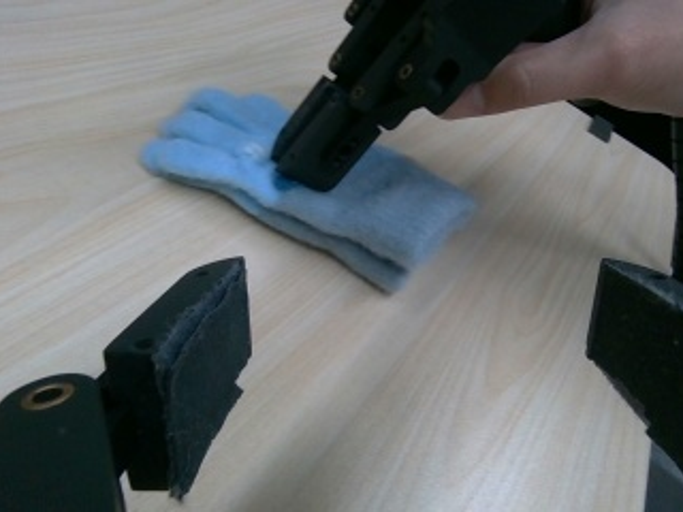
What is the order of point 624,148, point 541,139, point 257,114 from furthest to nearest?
point 624,148 → point 541,139 → point 257,114

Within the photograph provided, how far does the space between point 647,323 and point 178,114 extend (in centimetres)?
21.8

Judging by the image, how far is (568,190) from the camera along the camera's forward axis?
31.0 cm

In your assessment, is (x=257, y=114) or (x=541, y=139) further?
(x=541, y=139)

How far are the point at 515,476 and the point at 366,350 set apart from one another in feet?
0.223

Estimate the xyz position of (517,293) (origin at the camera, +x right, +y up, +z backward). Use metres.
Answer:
(0.087, -0.018, -0.221)

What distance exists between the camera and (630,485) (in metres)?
0.166

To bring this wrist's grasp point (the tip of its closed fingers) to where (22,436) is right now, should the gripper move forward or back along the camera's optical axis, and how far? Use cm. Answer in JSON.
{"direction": "back", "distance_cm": 5.5}

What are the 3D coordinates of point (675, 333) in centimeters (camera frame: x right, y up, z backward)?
(5.3, -1.3, -6.9)

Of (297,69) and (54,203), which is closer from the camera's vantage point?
(54,203)

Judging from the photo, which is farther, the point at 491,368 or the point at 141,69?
the point at 141,69

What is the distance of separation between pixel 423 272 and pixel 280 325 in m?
0.075

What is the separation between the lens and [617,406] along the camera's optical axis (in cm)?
19.1

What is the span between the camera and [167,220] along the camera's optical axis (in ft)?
0.609

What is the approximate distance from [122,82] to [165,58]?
3.5 cm

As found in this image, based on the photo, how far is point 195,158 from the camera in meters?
0.196

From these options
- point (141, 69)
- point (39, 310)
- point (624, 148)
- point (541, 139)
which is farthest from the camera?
point (624, 148)

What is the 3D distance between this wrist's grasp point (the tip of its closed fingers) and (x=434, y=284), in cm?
9.8

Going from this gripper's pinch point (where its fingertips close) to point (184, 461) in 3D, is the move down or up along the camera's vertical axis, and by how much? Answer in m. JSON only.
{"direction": "down", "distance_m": 0.024}

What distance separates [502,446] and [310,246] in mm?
109

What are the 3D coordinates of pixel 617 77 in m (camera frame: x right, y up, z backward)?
(0.095, 0.061, -0.151)

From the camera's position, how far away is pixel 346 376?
0.536 feet

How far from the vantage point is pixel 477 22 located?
13.2 centimetres

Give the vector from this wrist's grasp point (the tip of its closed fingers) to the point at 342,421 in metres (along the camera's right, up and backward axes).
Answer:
(-0.019, -0.047, -0.040)

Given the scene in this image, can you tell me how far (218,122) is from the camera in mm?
213

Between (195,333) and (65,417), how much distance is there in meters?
0.020

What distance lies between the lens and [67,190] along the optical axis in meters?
0.181
